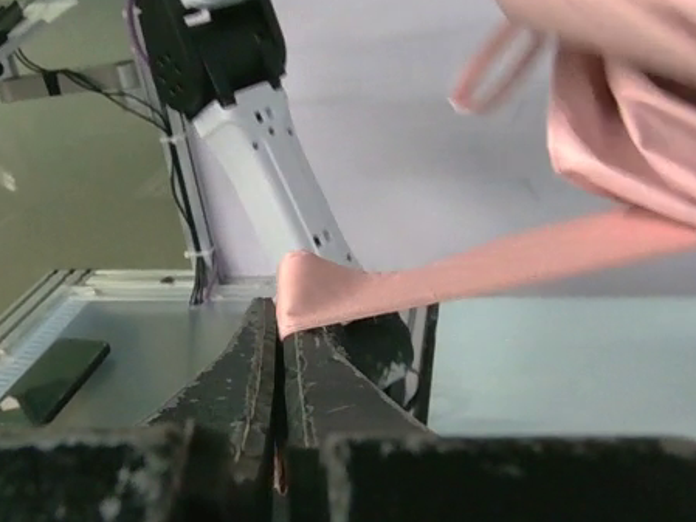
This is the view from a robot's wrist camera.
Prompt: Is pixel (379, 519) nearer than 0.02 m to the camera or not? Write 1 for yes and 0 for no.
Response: 0

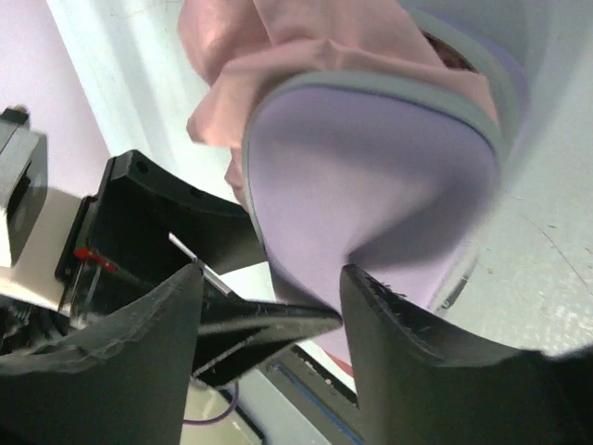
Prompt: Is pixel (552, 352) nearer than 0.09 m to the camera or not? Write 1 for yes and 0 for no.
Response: 0

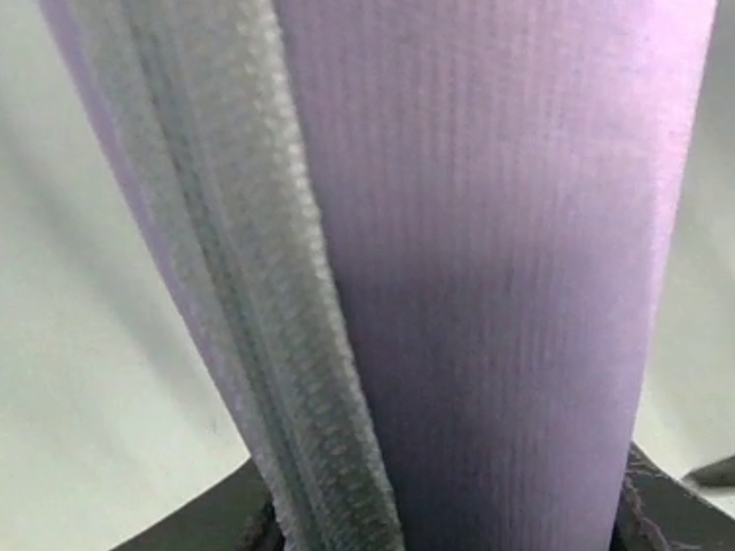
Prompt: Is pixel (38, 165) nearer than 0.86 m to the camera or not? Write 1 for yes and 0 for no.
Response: 1

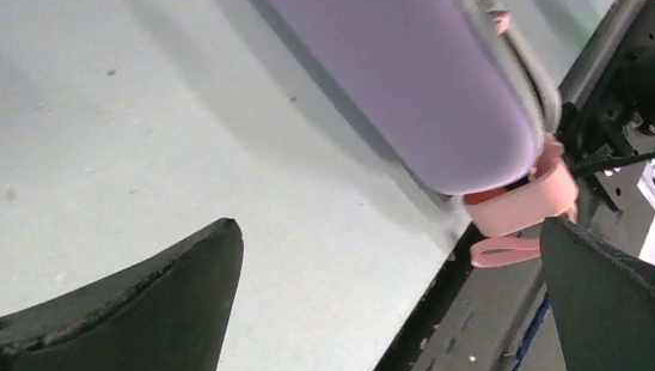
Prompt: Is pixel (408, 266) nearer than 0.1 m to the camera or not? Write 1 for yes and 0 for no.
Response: 0

